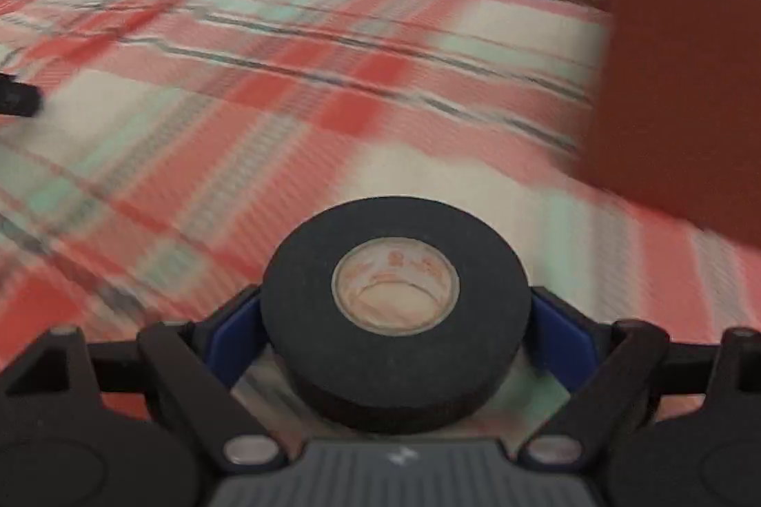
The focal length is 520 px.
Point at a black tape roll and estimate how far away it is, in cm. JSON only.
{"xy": [387, 383], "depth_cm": 10.3}
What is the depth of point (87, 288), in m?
0.144
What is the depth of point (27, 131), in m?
0.211
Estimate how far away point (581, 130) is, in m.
0.196
